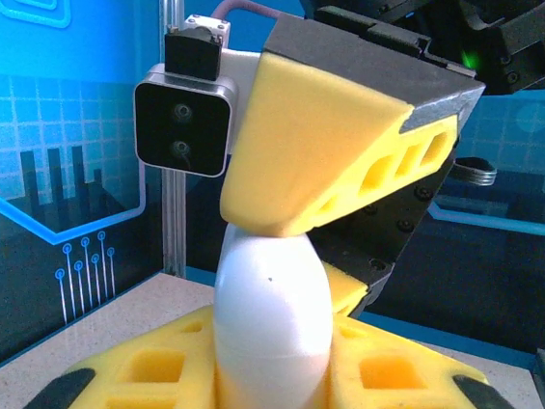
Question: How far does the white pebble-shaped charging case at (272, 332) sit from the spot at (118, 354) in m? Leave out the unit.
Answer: 0.029

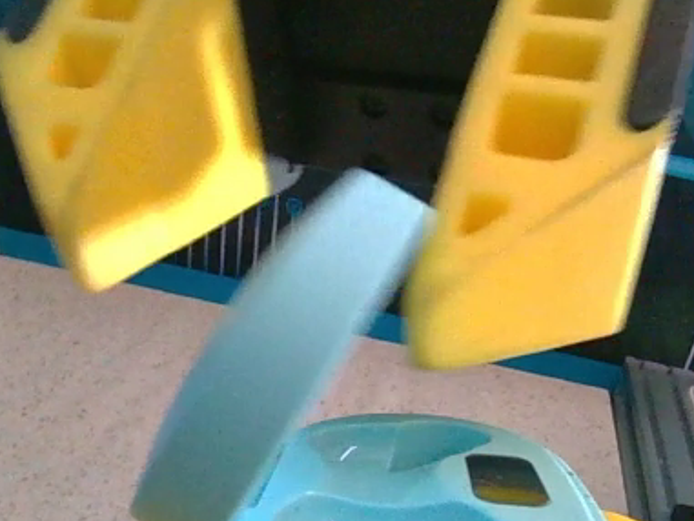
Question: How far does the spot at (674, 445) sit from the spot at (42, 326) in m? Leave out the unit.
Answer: 0.564

